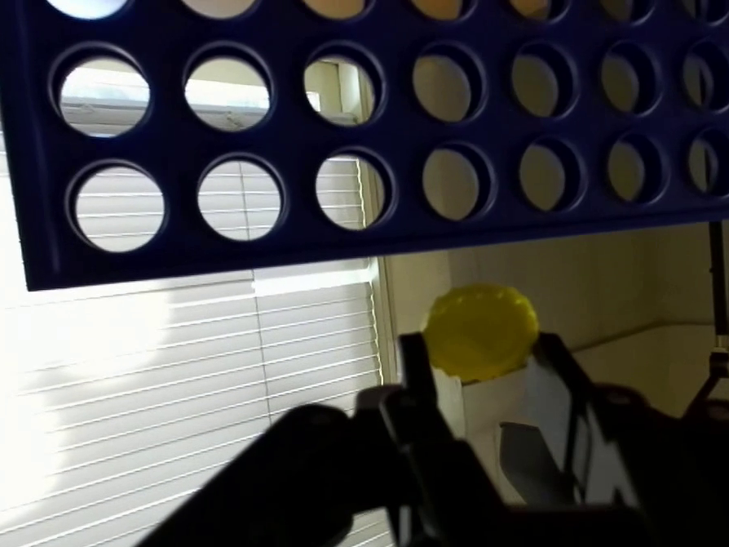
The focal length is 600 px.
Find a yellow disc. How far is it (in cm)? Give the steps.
Location: (480, 327)
Edge pixels: (470, 286), (493, 378)
Span in pixels = √((493 − 470)² + (378 − 286)²) = 95 px
Actual span ≈ 2.7 cm
Depth = focal length × actual span / span in pixels = 600 × 2.7 / 95 = 17.1 cm
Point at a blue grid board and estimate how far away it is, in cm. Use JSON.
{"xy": [154, 35], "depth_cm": 17.0}
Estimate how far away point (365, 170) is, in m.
0.82
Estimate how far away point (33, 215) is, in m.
0.16
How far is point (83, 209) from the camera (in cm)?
61.1
